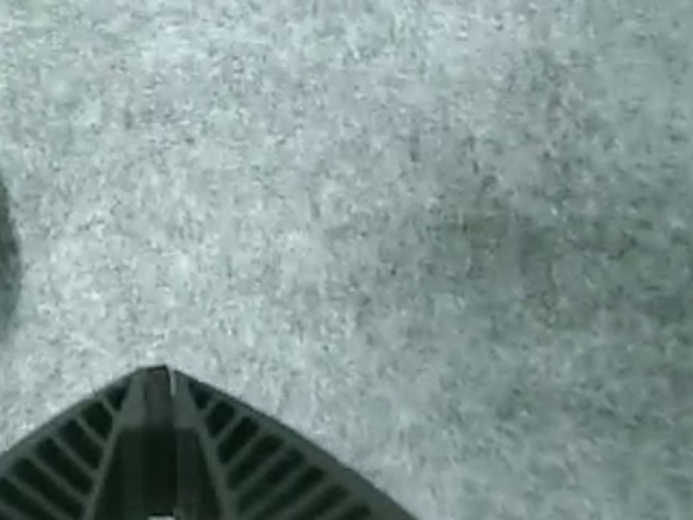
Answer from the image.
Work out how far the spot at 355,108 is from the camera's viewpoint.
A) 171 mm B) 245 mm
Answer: B
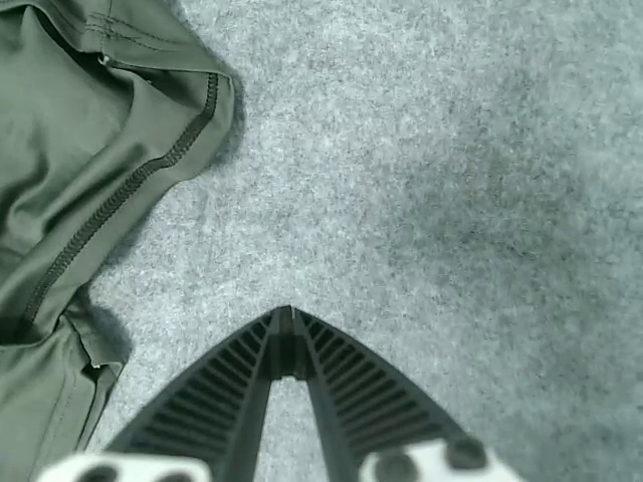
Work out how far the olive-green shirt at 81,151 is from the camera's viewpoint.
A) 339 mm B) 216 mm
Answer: B
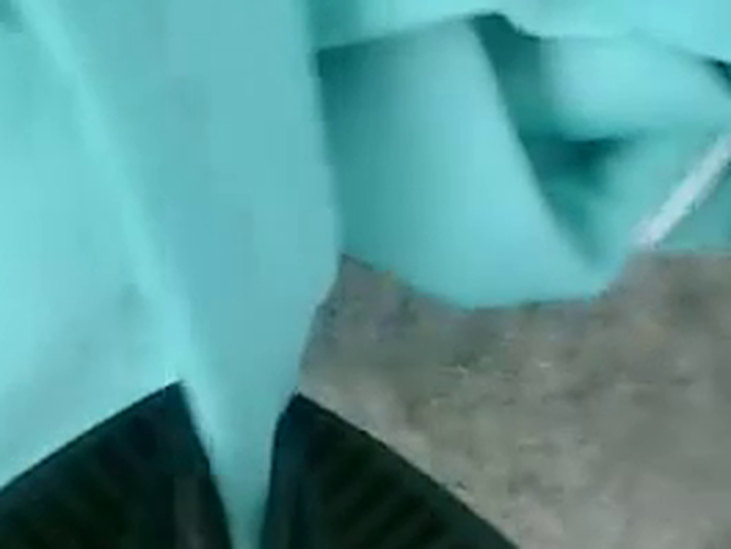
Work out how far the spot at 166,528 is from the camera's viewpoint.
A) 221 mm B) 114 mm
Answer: B
